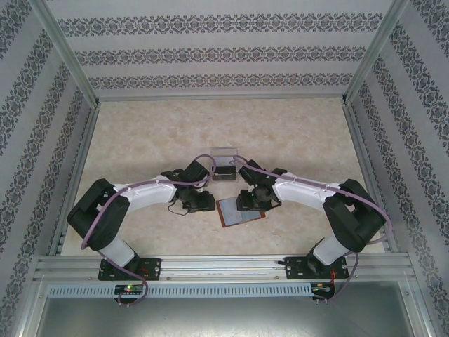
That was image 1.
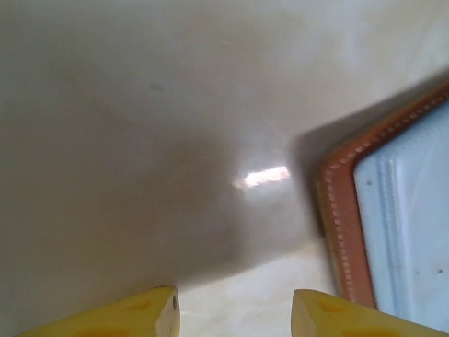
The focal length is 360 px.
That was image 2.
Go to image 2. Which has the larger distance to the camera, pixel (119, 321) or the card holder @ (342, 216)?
the card holder @ (342, 216)

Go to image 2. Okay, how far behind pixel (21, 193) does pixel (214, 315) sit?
1.2 inches

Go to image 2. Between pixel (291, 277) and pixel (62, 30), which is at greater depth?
pixel (291, 277)

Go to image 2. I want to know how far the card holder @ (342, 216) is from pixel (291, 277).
1.1 inches

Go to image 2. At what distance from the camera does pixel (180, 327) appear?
3.7 inches

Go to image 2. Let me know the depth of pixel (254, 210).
3.8 inches

